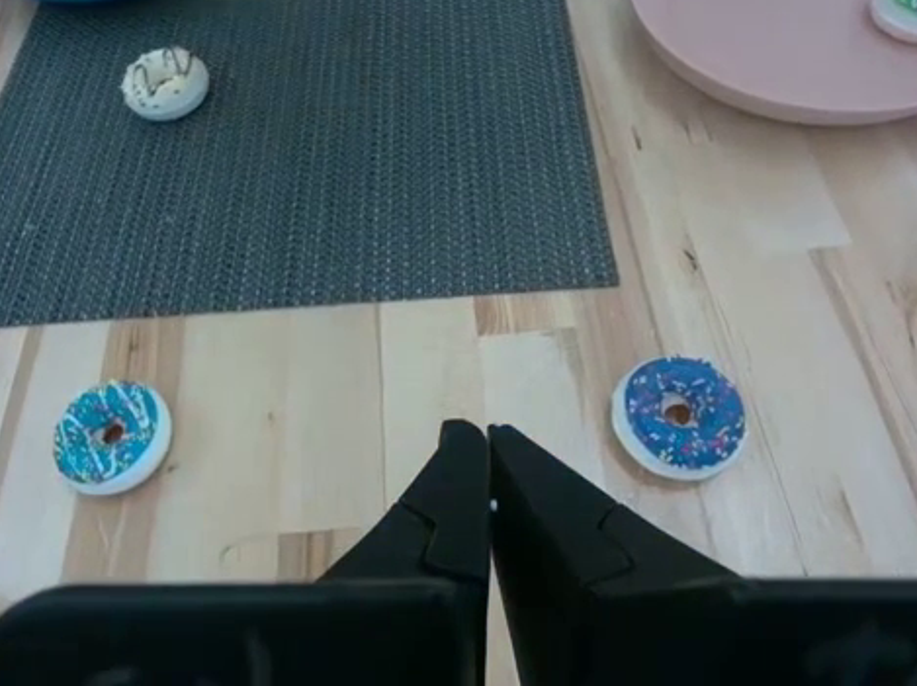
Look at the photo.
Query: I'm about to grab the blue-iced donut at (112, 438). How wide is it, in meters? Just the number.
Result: 0.046
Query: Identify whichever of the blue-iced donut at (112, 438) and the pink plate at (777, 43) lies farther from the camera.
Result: pink plate
